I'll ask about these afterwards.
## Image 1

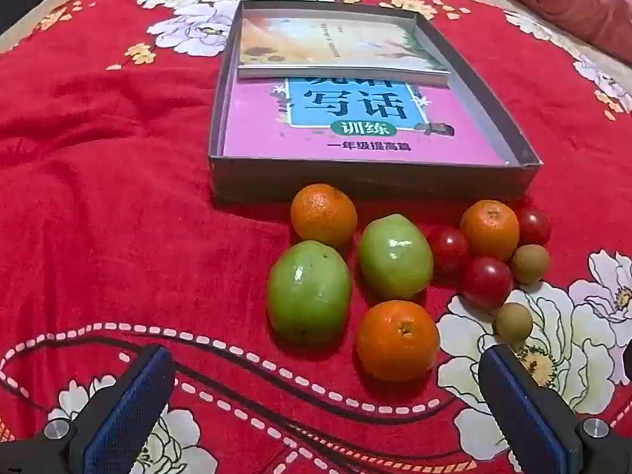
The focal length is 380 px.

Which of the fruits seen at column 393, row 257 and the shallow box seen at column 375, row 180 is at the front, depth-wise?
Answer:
Looks like the fruits.
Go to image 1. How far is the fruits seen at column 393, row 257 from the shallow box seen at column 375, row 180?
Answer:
The distance is about 55 millimeters.
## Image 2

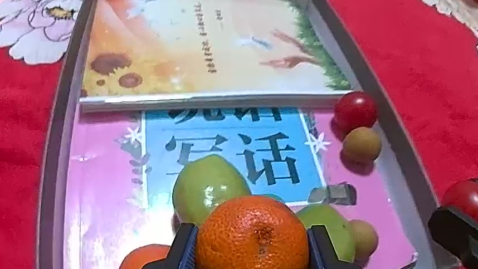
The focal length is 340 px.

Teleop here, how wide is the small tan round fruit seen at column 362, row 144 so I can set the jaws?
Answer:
Maybe 28 millimeters.
